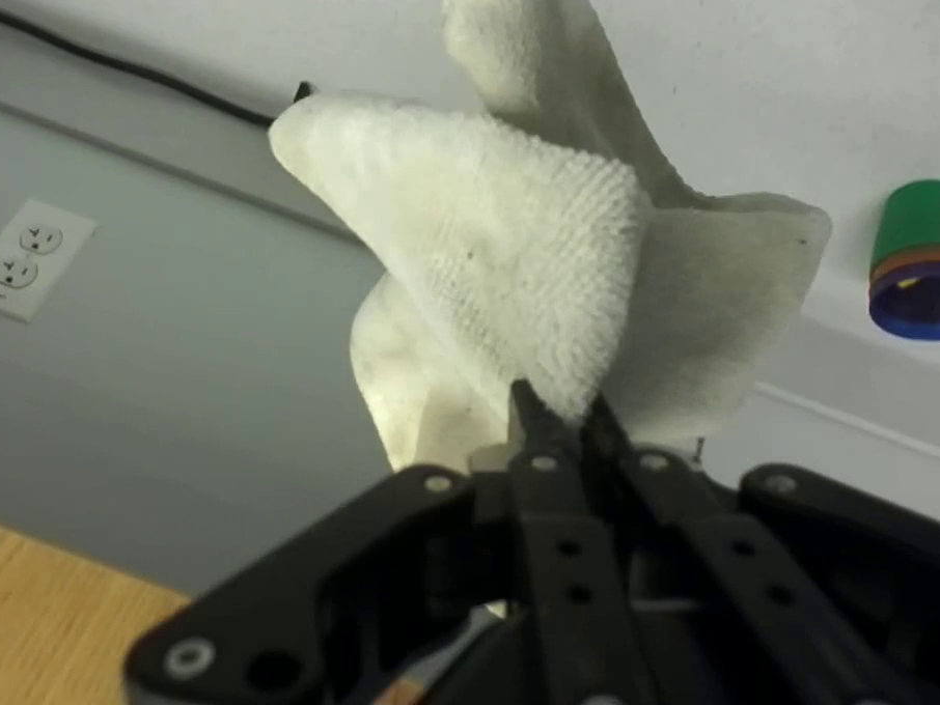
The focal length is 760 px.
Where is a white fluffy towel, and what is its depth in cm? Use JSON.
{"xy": [584, 278], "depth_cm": 15.1}
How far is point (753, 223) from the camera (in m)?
0.171
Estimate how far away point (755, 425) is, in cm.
70.7
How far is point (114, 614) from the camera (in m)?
0.222
